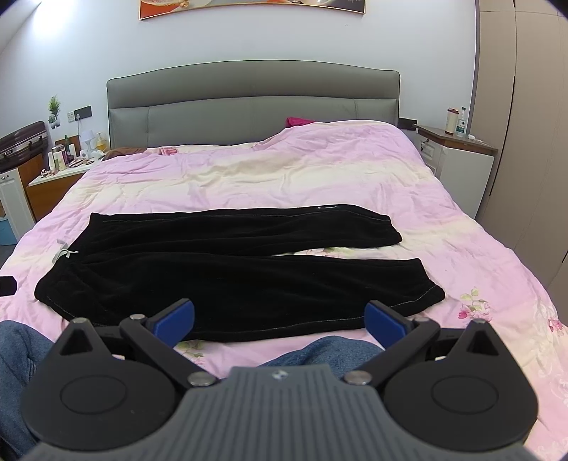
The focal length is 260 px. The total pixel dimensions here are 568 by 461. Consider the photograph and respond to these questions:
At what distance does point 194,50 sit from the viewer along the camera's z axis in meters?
1.292

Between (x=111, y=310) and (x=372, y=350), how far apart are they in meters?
0.454

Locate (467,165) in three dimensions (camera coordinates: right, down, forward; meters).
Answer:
(1.266, -0.498, 1.435)

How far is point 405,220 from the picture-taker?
75.0 cm

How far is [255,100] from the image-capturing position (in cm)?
137.4

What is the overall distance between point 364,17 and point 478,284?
5.646 ft

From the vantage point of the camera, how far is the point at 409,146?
3.780ft

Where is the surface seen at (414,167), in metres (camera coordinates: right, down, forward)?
(0.578, -0.306, 1.023)

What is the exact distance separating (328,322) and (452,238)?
0.471 meters

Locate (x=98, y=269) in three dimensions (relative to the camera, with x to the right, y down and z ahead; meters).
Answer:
(-0.429, 0.073, 0.521)

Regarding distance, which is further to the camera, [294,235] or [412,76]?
[412,76]

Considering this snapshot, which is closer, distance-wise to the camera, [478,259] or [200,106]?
[478,259]

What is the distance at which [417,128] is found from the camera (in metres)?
1.605

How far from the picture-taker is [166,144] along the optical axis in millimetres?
1387

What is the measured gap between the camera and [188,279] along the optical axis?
0.504 meters

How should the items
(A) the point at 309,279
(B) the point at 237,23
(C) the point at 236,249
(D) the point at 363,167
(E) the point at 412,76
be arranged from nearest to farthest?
(A) the point at 309,279 < (C) the point at 236,249 < (D) the point at 363,167 < (B) the point at 237,23 < (E) the point at 412,76

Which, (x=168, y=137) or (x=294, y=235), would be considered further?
(x=168, y=137)

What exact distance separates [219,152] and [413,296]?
1004mm

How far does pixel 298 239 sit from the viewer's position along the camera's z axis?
641 millimetres

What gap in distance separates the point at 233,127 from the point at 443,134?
1329 mm

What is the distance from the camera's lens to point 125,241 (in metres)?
0.614

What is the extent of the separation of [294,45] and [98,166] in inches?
52.05

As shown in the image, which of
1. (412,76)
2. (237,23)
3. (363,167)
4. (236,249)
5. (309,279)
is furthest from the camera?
(412,76)
